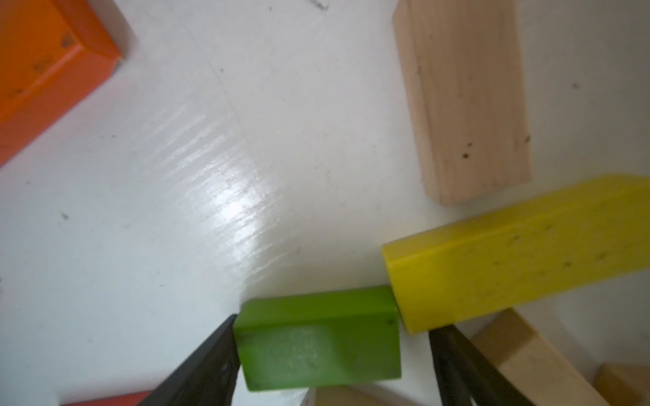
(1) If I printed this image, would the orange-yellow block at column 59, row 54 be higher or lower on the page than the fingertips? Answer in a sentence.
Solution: In the image, the orange-yellow block at column 59, row 54 appears higher than the fingertips.
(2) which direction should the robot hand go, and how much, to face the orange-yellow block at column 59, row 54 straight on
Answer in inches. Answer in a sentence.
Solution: It needs 2.9 inches to the left and 3.7 inches up.
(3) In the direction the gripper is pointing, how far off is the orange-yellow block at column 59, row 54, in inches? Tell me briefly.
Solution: Around 0.4 inches to go.
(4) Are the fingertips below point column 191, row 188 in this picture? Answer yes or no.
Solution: Yes.
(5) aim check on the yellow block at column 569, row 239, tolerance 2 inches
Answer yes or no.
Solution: no
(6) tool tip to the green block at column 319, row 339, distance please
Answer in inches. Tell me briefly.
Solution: Around 0.5 inches to the green block at column 319, row 339.
